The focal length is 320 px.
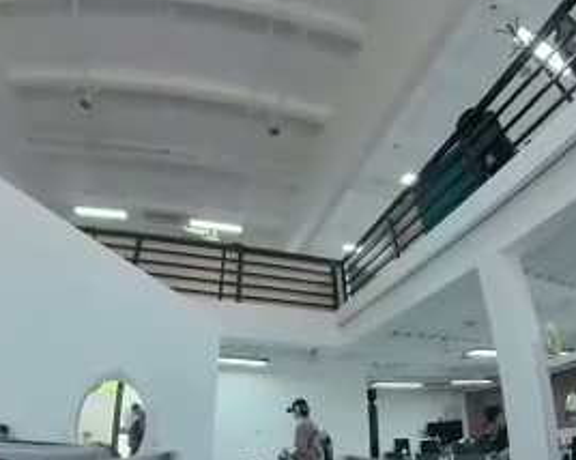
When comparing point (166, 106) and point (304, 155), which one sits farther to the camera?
point (304, 155)

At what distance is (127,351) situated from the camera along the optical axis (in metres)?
1.97

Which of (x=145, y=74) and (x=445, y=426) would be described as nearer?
(x=145, y=74)

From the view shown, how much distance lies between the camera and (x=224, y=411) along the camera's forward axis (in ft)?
14.26

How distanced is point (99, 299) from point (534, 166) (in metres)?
3.09

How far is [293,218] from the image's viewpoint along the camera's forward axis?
7.59m

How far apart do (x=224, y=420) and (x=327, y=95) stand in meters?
5.67

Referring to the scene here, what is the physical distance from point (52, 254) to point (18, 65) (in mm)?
5032

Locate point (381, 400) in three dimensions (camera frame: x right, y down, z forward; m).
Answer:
(2.293, 3.919, 6.862)

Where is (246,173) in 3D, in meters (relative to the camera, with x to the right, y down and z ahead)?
(-0.877, -1.227, 7.004)

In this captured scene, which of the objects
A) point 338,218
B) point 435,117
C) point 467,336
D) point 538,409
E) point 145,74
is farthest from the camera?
point 338,218

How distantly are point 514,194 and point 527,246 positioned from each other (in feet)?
1.22

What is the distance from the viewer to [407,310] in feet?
10.16

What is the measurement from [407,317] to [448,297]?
1.885ft

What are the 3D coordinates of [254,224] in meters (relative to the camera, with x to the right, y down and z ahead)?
(-0.832, -0.149, 8.244)

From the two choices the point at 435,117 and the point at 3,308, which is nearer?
the point at 3,308

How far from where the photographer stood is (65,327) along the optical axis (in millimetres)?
1903

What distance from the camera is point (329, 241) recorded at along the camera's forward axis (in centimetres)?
870.0

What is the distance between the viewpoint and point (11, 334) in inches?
68.41

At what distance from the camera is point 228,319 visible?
395.7cm

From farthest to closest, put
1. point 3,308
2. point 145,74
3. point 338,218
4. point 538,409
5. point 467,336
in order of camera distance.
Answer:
point 338,218 → point 145,74 → point 467,336 → point 3,308 → point 538,409

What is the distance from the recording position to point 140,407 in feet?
5.92

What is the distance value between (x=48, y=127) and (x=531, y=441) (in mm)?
8238
